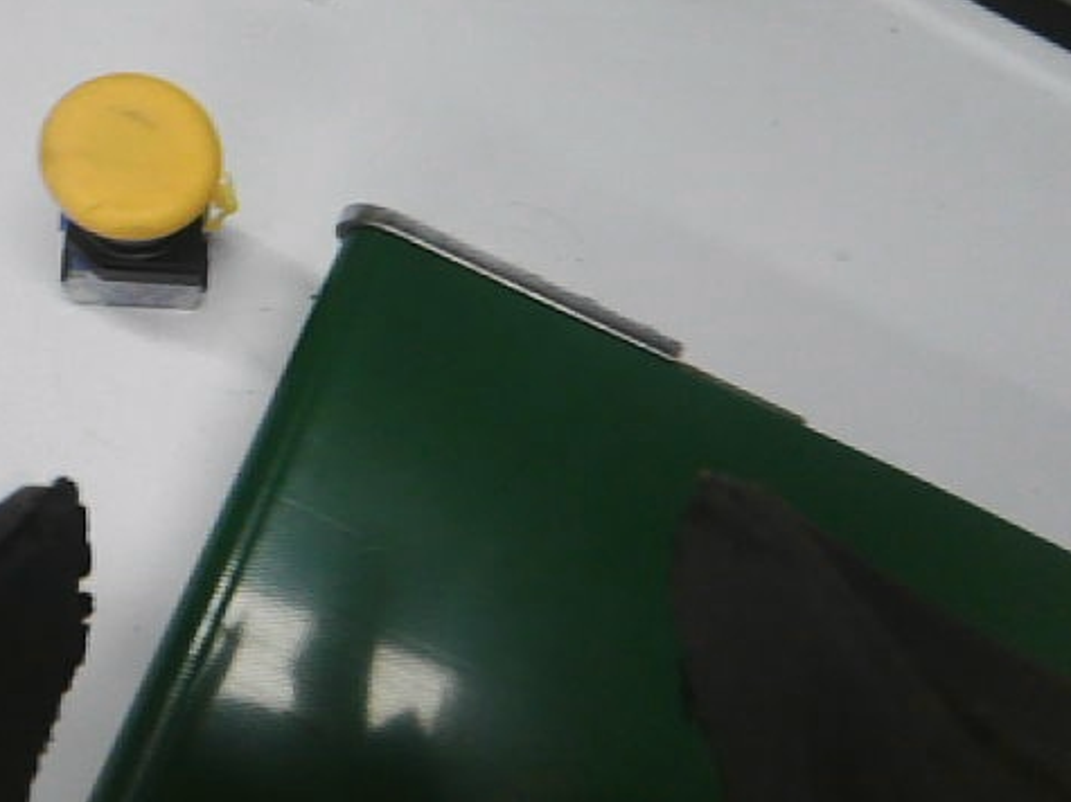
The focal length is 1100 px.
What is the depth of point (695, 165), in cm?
34.7
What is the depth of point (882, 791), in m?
0.077
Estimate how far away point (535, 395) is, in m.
0.241
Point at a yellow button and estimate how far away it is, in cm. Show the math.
Location: (131, 170)
Endpoints: (48, 184), (215, 129)
Span in the image = sqrt((215 - 48)^2 + (184 - 129)^2) = 176 px
True span: about 3.7 cm
Depth = focal length * true span / span in the image = 1100 * 3.7 / 176 = 23.1 cm
